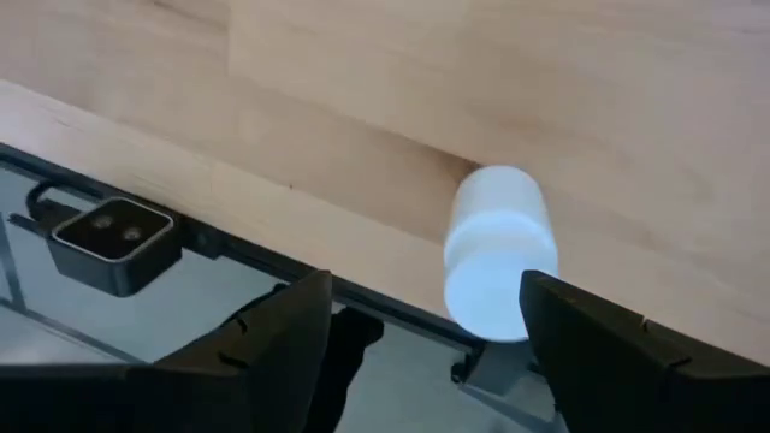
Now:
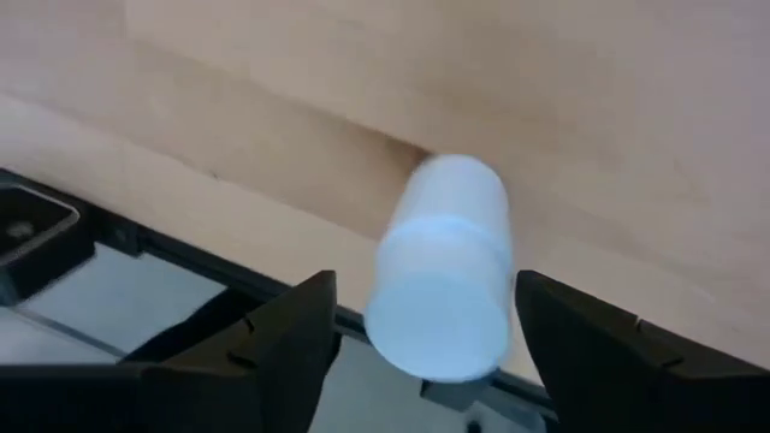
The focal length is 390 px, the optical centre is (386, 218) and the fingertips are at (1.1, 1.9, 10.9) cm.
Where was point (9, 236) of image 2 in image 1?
[124, 239]
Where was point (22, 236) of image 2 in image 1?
[134, 239]
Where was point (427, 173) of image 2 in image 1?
[478, 181]
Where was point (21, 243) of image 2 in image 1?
[134, 245]
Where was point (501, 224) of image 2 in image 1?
[544, 217]
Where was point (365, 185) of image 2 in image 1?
[422, 194]
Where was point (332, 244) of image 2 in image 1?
[394, 247]
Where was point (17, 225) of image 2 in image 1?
[130, 230]
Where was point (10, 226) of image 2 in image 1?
[125, 231]
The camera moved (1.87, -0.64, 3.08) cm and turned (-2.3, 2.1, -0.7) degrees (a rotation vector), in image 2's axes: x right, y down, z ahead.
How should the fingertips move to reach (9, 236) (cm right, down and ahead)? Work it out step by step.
Same point in image 1: (124, 239)
Lens distortion: small
Without the rotation = (124, 239) rotated by (2.3, -2.1, 0.7) degrees = (103, 220)
Shift in x = 103 - 9 = 94 px
Pixels from centre = 103 - 386 = -283 px
Depth = (focal length × move right - pixels from centre × move ahead) / shift = (390 × 1.87 - (-283) × 3.08) / 94 = (729.3 - (-871.64)) / 94 = 1600.94 / 94 = 17.0 cm
Right of the camera ≈ -16.7 cm
Down from the camera ≈ 0.8 cm
Offset = (right, down, depth) - fingertips = (-16.7, 0.8, 17.0) - (1.1, 1.9, 10.9) = (-17.8, -1.1, 6.1) cm
If I closed now, would that point be between the fingertips? no
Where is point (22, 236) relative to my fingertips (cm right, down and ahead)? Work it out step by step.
Same point in image 1: (134, 239)
Lens distortion: small
Without the rotation = (134, 239) rotated by (2.3, -2.1, 0.7) degrees = (113, 220)
Shift in x = 113 - 22 = 91 px
Pixels from centre = 113 - 386 = -273 px
Depth = (focal length × move right - pixels from centre × move ahead) / shift = (390 × 1.87 - (-273) × 3.08) / 91 = (729.3 - (-840.84)) / 91 = 1570.14 / 91 = 17.3 cm
Right of the camera ≈ -16.4 cm
Down from the camera ≈ 0.8 cm
Offset = (right, down, depth) - fingertips = (-16.4, 0.8, 17.3) - (1.1, 1.9, 10.9) = (-17.5, -1.1, 6.4) cm
If I closed now, would that point be between the fingertips? no
